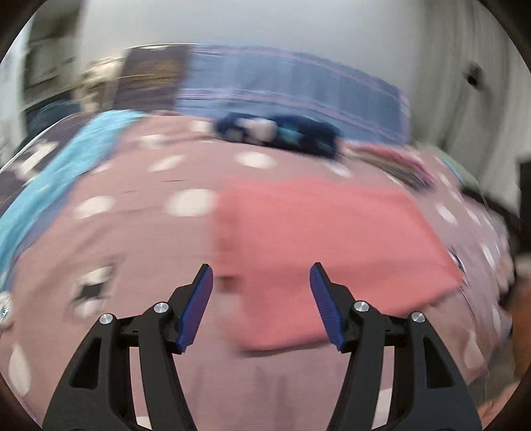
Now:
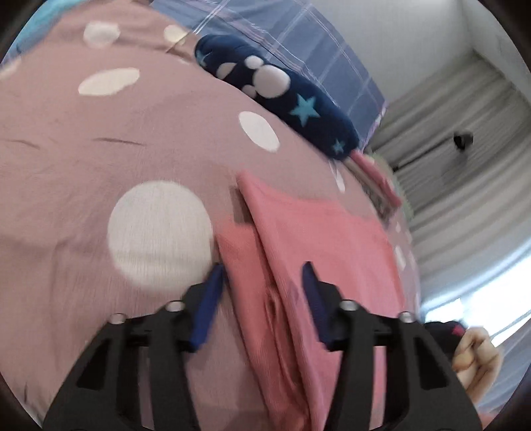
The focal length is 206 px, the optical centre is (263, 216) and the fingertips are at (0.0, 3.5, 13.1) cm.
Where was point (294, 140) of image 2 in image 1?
[290, 157]
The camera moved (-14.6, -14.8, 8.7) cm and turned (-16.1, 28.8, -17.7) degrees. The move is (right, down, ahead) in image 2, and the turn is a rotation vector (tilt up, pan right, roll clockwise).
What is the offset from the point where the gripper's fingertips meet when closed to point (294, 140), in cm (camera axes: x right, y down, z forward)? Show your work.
Same point in image 1: (290, 157)
Lens distortion: small
Corrected for the turn = (290, 157) rotated by (16.1, -28.8, 17.7) degrees = (211, 78)
Disparity in x = 211 - 294 = -83 px
Pixels from centre = 211 - 263 = -52 px
Depth = (focal length * move right - pixels from centre * move ahead) / disparity = (206 * (-14.6) - (-52) * 8.7) / (-83) = (-3007.6 - (-452.4)) / (-83) = -2555.2 / (-83) = 30.8 cm
Right of the camera: about 4.9 cm
Down from the camera: about -12.1 cm
Offset = (right, down, depth) - fingertips = (4.9, -12.1, 30.8) - (0.0, 3.5, 13.1) = (4.9, -15.6, 17.7) cm
Between the fingers? no
